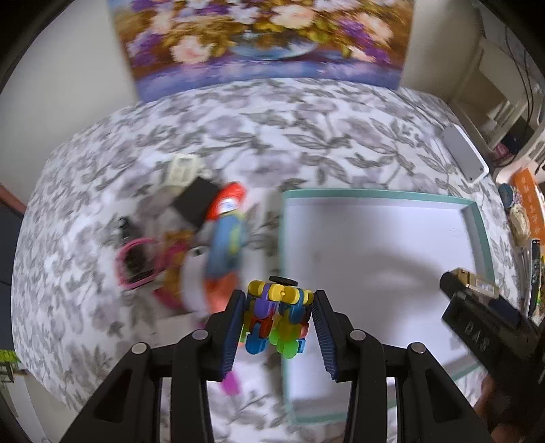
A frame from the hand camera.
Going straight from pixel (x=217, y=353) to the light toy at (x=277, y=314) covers four centimetres.
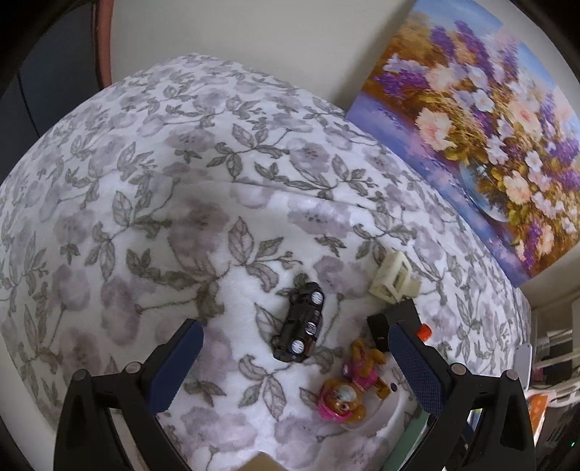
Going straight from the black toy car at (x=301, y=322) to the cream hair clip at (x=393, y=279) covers eleven centimetres.
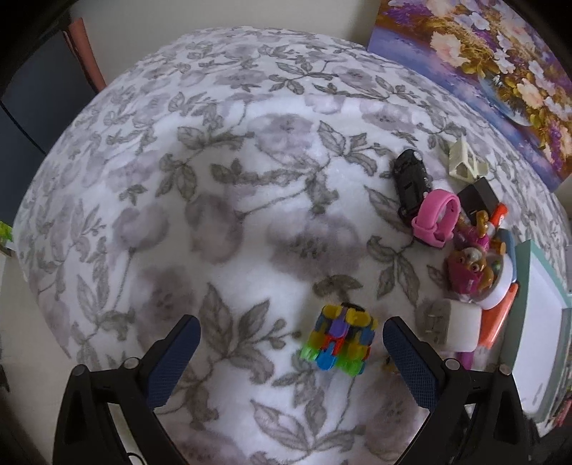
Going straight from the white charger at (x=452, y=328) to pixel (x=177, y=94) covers forty centimetres.
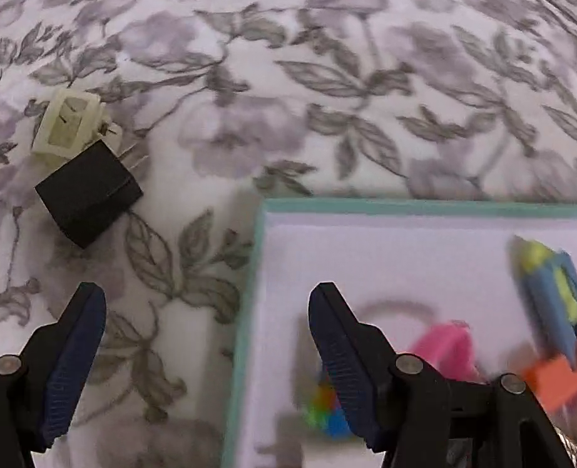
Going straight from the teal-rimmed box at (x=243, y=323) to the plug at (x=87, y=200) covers eleven centimetres.
